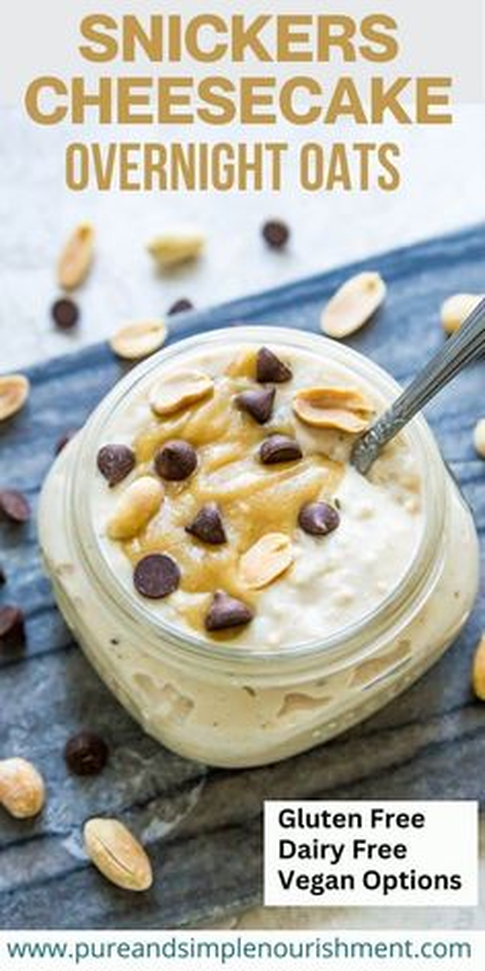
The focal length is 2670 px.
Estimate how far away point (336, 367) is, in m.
0.566
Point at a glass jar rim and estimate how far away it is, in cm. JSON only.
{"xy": [292, 651], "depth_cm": 53.7}
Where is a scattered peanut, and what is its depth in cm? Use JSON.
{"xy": [333, 408], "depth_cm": 55.8}
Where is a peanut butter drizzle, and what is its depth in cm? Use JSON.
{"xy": [229, 488], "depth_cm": 54.9}
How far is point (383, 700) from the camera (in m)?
0.570
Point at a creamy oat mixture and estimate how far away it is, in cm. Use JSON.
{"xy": [253, 498], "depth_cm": 54.9}
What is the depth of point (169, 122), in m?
0.653
